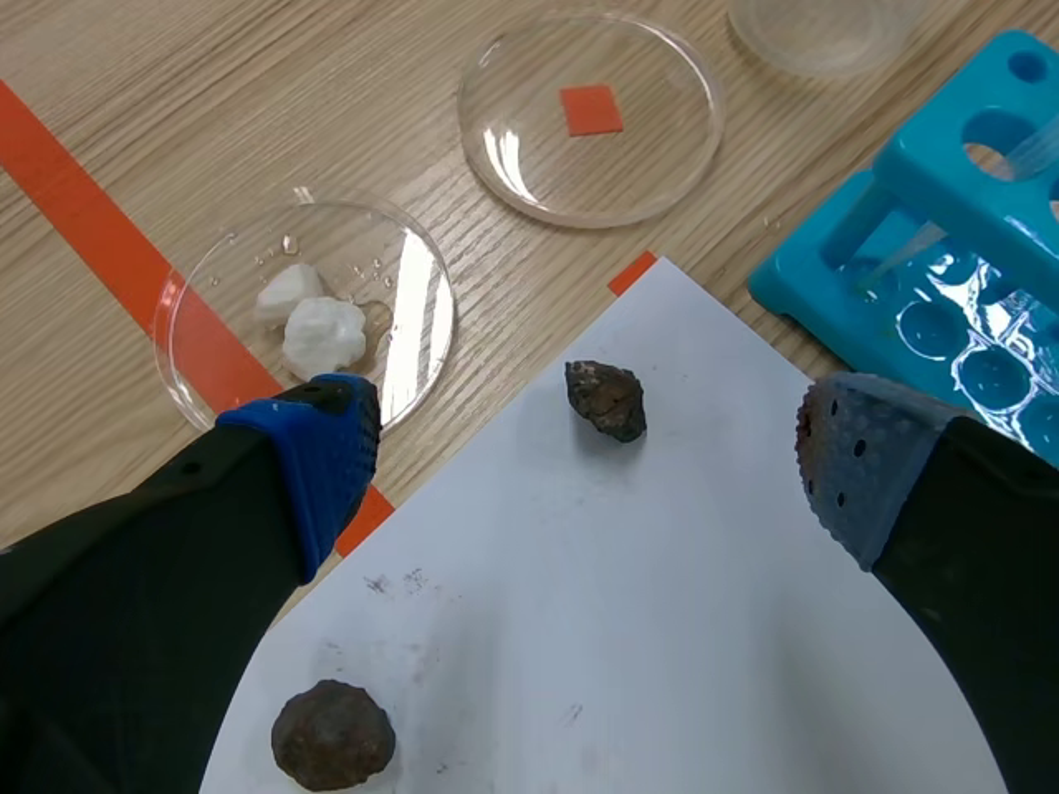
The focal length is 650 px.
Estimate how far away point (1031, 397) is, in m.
0.184
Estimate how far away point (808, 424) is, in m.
0.114
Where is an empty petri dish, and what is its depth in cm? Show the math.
Position in the image: (591, 116)
Endpoints: (459, 119), (722, 119)
Span in pixels = 722 - 459 = 263 px
True span ~ 9.4 cm
Distance from the camera = focal length * true span / span in pixels = 650 * 9.4 / 263 = 23.2 cm
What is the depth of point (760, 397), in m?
0.198
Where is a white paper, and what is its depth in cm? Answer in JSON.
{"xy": [662, 664], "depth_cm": 17.5}
